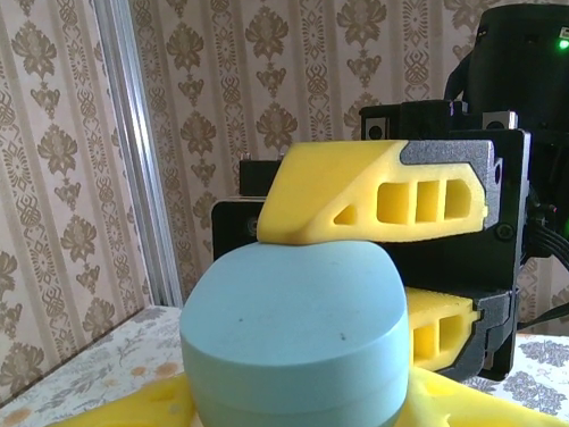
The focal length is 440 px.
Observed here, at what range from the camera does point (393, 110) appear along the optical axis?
0.173 meters

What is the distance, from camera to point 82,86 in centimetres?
69.3

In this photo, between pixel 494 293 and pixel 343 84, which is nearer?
pixel 494 293

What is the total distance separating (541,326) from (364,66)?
0.447 metres

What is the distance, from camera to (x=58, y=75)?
2.147 feet

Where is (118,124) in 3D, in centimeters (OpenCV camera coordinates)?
(-27.9, -15.0, 75.7)

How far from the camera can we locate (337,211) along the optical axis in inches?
3.92

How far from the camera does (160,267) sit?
81.1 centimetres

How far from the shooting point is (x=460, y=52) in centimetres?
57.8

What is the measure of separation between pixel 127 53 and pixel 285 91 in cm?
27.6

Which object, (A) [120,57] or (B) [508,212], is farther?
(A) [120,57]

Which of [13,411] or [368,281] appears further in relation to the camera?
[13,411]

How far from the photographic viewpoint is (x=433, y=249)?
0.157 metres

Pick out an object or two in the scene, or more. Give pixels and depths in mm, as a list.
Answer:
- case (296, 350): 63 mm

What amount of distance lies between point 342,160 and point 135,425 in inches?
2.84

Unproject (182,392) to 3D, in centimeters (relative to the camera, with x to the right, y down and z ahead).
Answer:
(-1.8, 3.1, 7.6)

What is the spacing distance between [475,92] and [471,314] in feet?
0.412

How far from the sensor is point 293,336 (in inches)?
2.58
